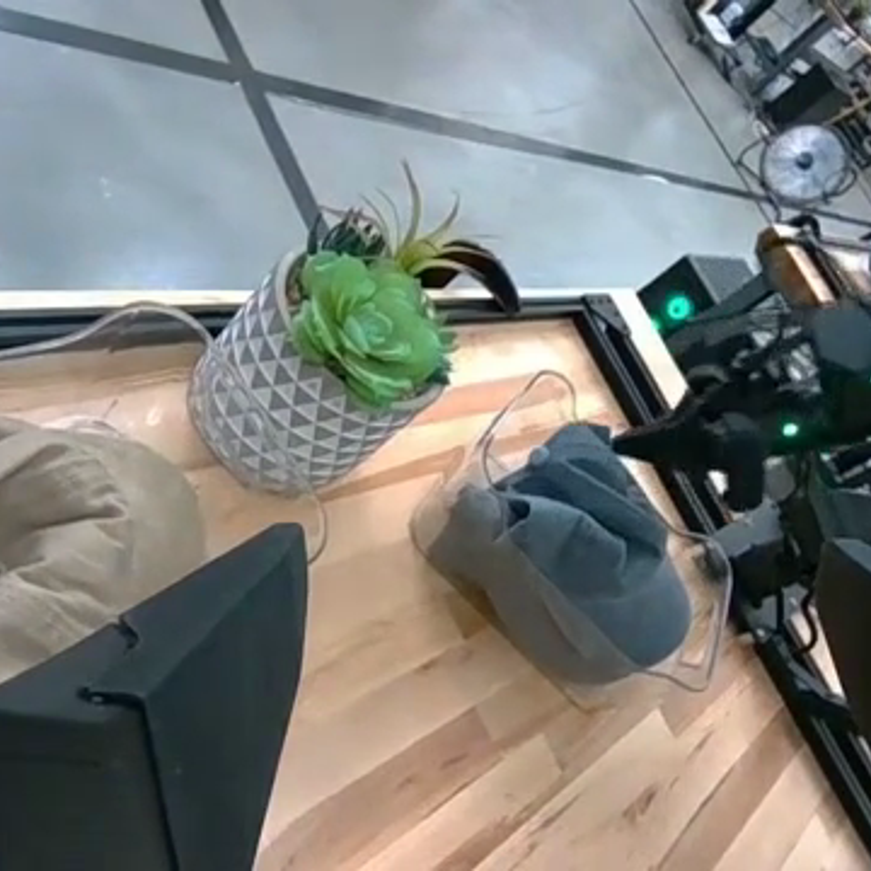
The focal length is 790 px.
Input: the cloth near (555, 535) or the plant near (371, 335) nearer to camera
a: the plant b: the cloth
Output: a
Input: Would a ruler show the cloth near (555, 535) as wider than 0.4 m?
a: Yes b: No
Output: b
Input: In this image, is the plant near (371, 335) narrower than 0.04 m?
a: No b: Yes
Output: a
